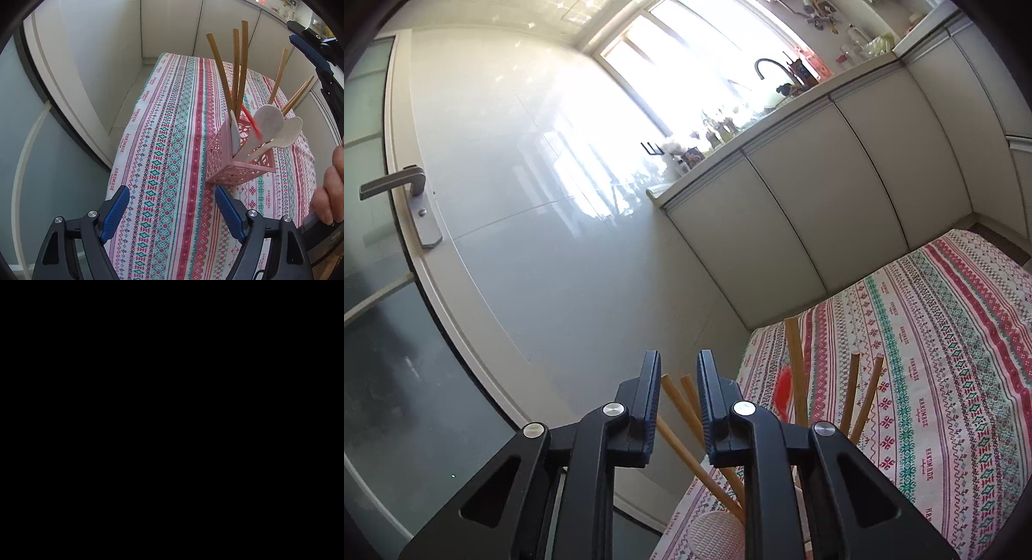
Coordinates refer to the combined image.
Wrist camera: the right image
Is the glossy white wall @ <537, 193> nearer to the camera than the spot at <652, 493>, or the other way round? The spot at <652, 493> is nearer.
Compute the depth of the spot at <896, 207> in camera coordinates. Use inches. Looks like 26.7 inches.
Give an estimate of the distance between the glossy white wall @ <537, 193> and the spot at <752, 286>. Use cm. roughly 85.5 centimeters
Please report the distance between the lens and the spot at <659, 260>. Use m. The spot at <659, 260> sits about 0.893 meters away.
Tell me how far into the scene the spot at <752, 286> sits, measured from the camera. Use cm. That's 106.0 centimeters.
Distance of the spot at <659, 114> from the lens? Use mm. Maybe 1456 millimeters.
